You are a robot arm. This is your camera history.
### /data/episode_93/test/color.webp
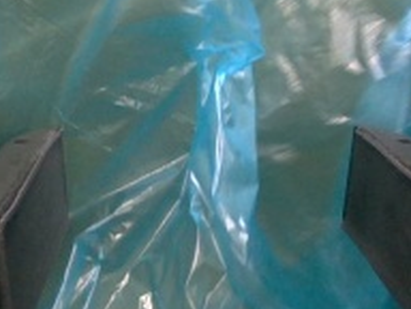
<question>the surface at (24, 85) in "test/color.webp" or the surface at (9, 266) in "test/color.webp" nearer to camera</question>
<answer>surface at (9, 266) in "test/color.webp"</answer>
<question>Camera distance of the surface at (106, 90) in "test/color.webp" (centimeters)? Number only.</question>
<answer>17.5</answer>
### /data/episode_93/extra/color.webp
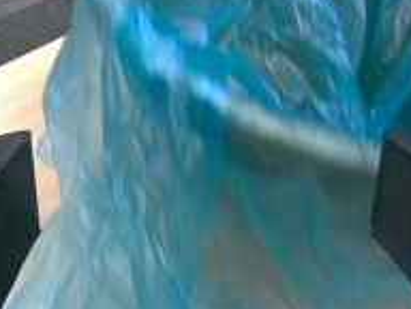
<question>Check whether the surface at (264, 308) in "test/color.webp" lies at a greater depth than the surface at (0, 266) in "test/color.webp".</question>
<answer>yes</answer>
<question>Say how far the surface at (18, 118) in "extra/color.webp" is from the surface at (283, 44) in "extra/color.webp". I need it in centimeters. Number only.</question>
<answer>23.6</answer>
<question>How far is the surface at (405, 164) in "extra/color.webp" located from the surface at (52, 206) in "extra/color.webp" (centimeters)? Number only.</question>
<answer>28.0</answer>
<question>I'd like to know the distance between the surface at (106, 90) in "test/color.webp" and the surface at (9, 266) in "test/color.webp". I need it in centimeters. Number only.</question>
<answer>11.3</answer>
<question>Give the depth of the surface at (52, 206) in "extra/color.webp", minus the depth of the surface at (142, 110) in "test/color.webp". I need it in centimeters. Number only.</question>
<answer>15.1</answer>
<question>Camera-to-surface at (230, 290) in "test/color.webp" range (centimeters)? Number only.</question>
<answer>16.2</answer>
